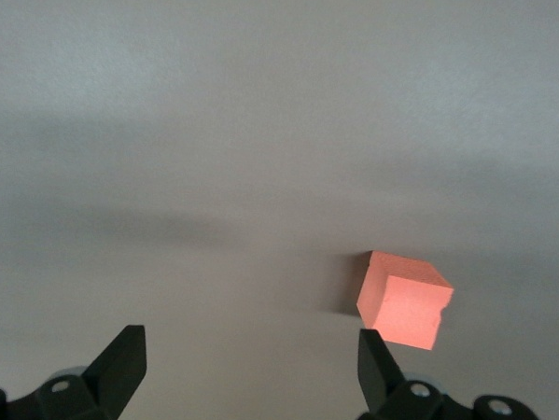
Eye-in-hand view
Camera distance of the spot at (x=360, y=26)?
310 mm, roughly.

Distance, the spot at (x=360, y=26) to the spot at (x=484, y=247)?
That's roughly 241 mm.

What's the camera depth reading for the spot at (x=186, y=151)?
341 mm.

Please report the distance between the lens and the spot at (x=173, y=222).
The depth is 358 mm.

